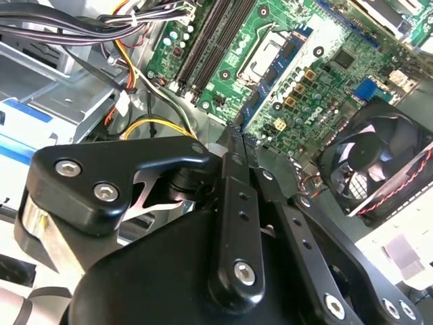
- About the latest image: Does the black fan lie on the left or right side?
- Right
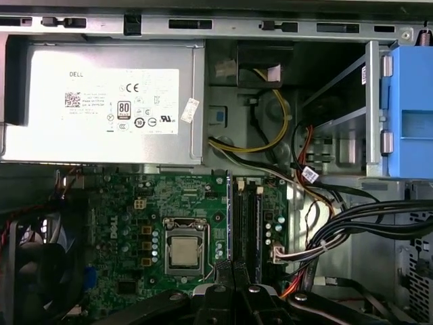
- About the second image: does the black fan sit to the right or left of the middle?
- Left
